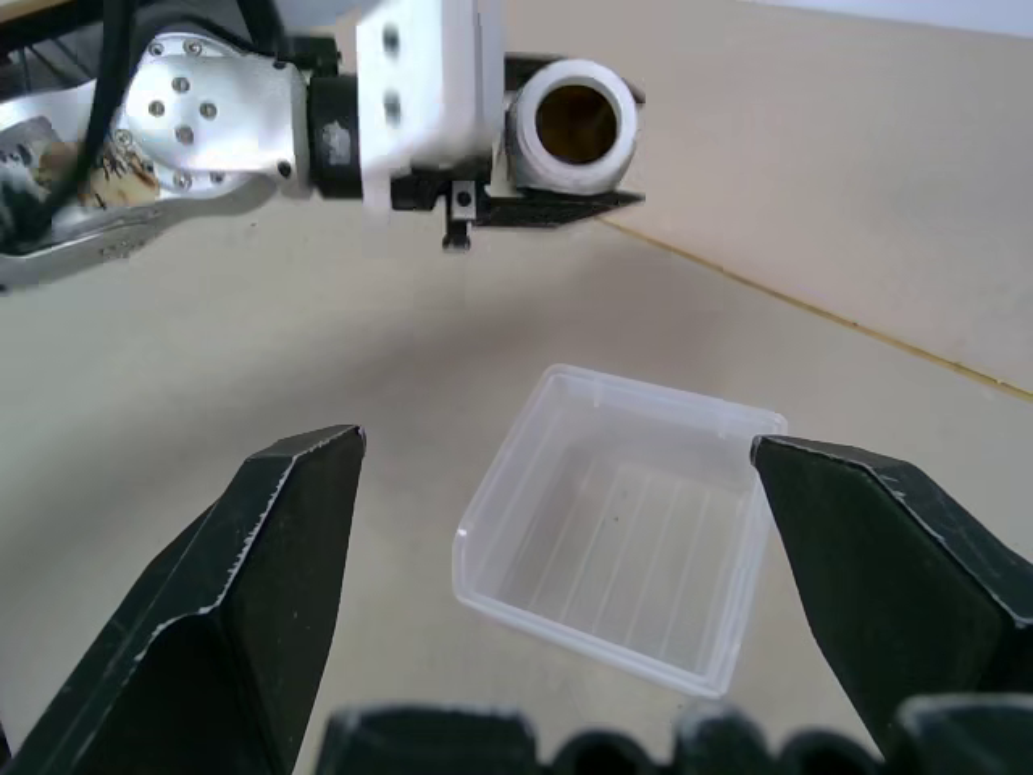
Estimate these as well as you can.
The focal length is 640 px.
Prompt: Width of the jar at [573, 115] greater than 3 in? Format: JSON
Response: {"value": false}

